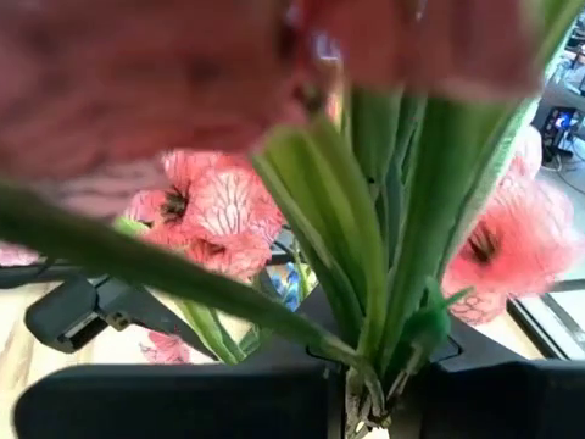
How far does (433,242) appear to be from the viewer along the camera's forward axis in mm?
70

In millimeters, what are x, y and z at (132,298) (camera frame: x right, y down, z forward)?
(-102, 51, 265)

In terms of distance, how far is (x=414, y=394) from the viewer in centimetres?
6.5

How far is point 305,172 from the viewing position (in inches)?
2.74

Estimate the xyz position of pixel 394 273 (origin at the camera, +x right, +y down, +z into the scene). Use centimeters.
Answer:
(1.9, 1.0, 7.3)

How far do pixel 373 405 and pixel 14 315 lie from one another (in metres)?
0.53

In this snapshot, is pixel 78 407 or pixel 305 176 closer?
pixel 78 407

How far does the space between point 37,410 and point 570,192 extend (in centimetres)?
341.0

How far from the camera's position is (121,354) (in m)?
0.45

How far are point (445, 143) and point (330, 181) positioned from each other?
20mm

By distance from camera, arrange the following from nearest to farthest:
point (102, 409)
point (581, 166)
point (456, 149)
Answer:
point (102, 409)
point (456, 149)
point (581, 166)

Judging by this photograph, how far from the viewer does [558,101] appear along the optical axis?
9.441ft

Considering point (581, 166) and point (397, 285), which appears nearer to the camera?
point (397, 285)

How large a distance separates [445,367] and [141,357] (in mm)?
454

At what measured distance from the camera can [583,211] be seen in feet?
8.22

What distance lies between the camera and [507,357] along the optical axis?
57mm

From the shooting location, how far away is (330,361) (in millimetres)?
60
